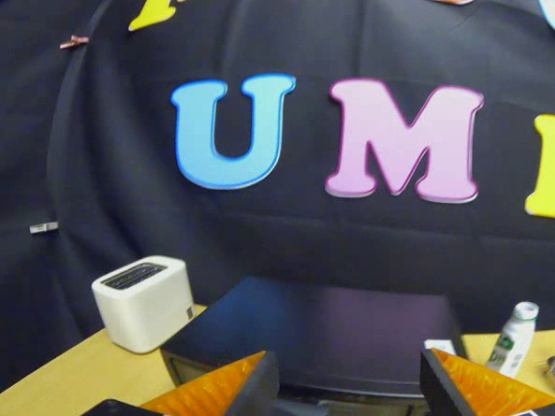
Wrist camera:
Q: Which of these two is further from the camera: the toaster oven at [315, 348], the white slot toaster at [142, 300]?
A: The white slot toaster
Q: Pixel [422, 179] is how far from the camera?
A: Roughly 64.9 cm
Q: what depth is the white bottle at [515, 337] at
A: Roughly 31.1 cm
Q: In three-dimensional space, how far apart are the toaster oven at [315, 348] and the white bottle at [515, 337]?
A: Roughly 31.2 cm
